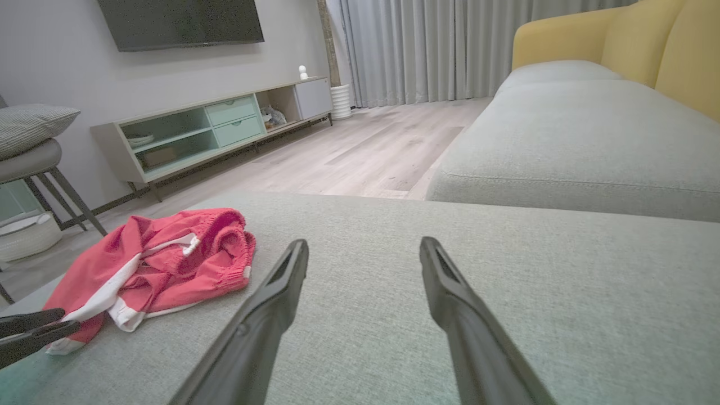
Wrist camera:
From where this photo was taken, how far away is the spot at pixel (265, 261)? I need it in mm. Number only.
283
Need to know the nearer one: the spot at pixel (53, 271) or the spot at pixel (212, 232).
spot at pixel (212, 232)
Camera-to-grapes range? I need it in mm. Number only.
Grapes not visible
